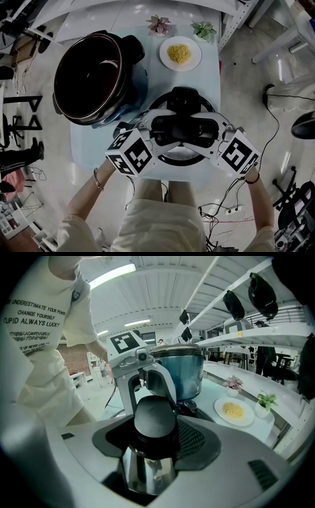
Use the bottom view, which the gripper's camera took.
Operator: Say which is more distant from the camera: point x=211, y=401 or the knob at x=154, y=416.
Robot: point x=211, y=401
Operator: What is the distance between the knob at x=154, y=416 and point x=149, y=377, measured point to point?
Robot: roughly 103 millimetres
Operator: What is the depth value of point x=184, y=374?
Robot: roughly 233 millimetres
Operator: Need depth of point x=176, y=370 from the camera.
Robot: roughly 228 millimetres
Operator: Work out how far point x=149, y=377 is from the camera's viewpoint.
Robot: roughly 177 millimetres
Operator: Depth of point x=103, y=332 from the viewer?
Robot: roughly 3064 millimetres
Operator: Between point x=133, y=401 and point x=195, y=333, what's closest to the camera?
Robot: point x=133, y=401
